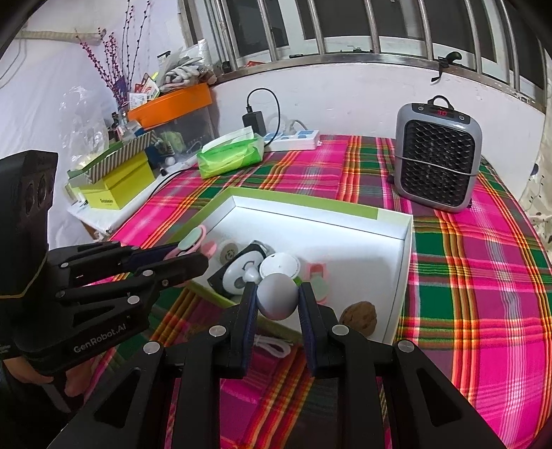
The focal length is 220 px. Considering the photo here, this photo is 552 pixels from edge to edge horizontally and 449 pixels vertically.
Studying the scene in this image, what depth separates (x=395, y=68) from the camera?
36.3cm

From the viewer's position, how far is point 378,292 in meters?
0.172

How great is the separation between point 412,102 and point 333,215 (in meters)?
0.424

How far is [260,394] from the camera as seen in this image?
0.411 ft

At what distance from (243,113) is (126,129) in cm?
40.7

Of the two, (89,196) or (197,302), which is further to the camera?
(89,196)

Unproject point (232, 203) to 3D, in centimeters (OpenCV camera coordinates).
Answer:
(-6.4, -3.2, 31.6)

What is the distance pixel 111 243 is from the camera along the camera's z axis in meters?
0.144

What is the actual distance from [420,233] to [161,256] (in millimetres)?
264

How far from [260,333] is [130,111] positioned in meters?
0.756

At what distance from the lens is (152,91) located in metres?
0.462

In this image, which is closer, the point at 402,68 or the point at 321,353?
the point at 321,353

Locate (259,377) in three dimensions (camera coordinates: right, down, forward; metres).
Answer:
(-0.013, 0.116, 0.136)

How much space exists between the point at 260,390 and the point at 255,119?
0.511 m

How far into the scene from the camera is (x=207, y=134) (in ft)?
2.156

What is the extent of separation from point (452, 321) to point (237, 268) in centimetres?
19.6

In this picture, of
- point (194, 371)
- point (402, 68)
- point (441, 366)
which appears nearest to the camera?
point (194, 371)

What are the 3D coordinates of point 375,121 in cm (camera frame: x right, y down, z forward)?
(25.4, -26.6, 47.6)

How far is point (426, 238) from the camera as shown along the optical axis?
20.6 centimetres

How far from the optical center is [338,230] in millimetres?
242

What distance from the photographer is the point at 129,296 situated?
0.299 feet

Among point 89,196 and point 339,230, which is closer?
point 339,230

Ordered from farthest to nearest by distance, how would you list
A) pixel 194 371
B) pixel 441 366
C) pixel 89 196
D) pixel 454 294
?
pixel 89 196
pixel 454 294
pixel 441 366
pixel 194 371
